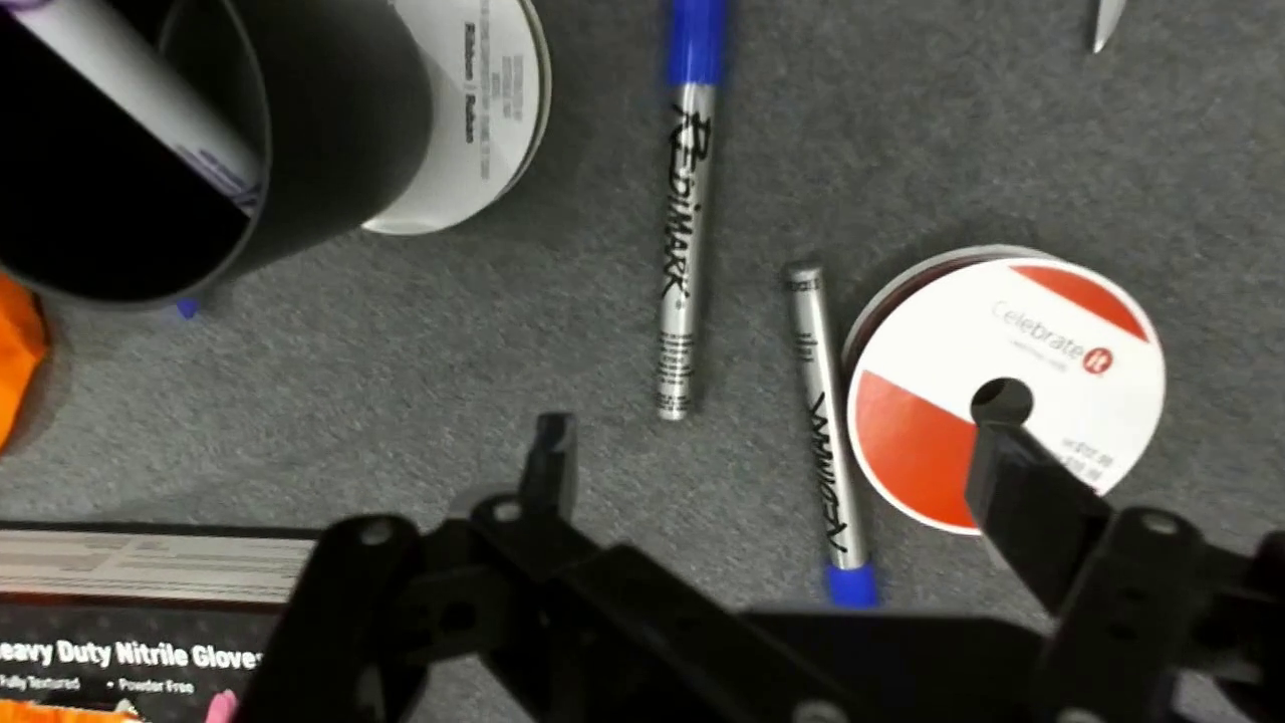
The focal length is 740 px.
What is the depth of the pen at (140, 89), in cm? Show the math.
Actual span: about 1.4 cm
Edges: (123, 110), (166, 61)
Span in pixels = sqrt((166 - 123)^2 + (110 - 61)^2) = 65 px
Depth = focal length * actual span / span in pixels = 740 * 1.4 / 65 = 15.9 cm
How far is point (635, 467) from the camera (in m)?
0.30
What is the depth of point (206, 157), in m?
0.18
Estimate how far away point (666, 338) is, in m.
0.27
